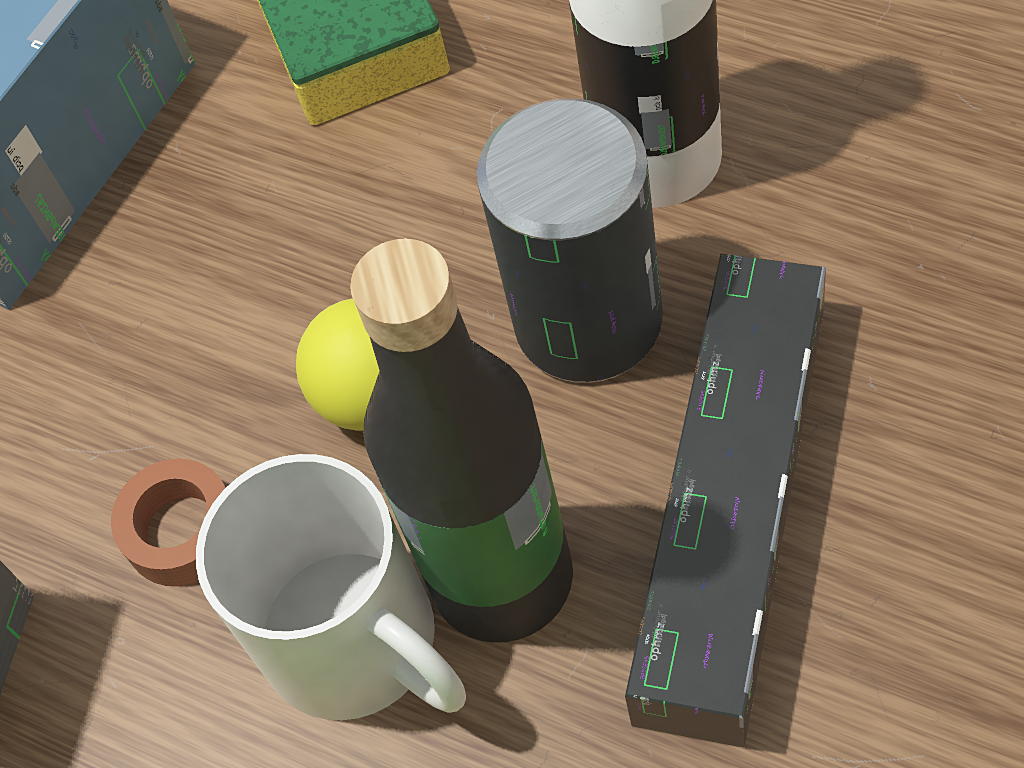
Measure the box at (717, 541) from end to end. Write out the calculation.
Actual span ~ 20.2 cm
Edge pixels: (682, 735), (768, 259)
Span in pixels = sqrt((768 - 682)**2 + (735 - 259)**2) = 484 px
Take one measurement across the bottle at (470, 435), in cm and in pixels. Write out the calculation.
Actual span ~ 5.8 cm
Edge pixels: (371, 461), (536, 419)
Span in pixels = sqrt((536 - 371)**2 + (461 - 419)**2) = 170 px
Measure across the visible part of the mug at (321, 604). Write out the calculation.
Actual span ~ 7.1 cm
Edge pixels: (239, 641), (412, 563)
Span in pixels = sqrt((412 - 239)**2 + (641 - 563)**2) = 190 px
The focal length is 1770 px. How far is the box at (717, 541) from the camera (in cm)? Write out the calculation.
Distance from the camera = focal length * actual span / span in pixels = 1770 * 20.2 / 484 = 73.9 cm
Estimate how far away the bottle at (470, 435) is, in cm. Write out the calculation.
Distance from the camera = focal length * actual span / span in pixels = 1770 * 5.8 / 170 = 60.4 cm
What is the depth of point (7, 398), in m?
0.805
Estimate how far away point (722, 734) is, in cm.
67.6
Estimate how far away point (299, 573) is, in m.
0.741
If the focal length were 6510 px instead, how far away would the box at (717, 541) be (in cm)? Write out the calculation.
Distance from the camera = focal length * actual span / span in pixels = 6510 * 20.2 / 484 = 271.7 cm
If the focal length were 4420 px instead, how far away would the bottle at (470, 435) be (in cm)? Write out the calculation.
Distance from the camera = focal length * actual span / span in pixels = 4420 * 5.8 / 170 = 150.8 cm
